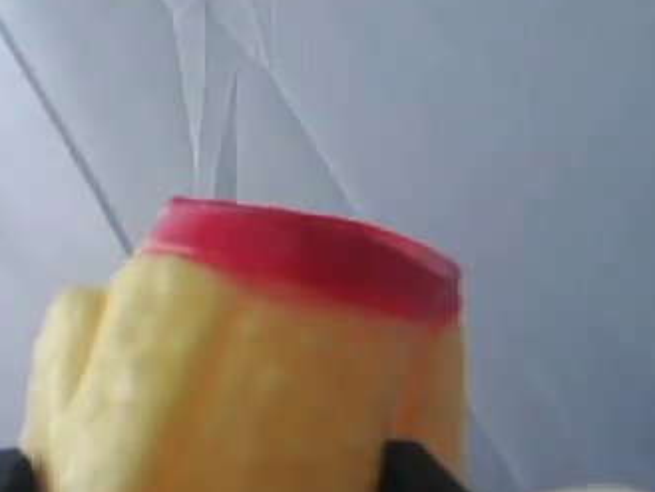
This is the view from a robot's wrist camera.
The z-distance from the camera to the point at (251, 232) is 4.5 inches.
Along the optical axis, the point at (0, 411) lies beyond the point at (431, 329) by 20.4 inches.
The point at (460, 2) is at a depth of 19.7 inches.
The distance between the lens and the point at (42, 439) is 4.4 inches.
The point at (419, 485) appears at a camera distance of 4.1 inches.
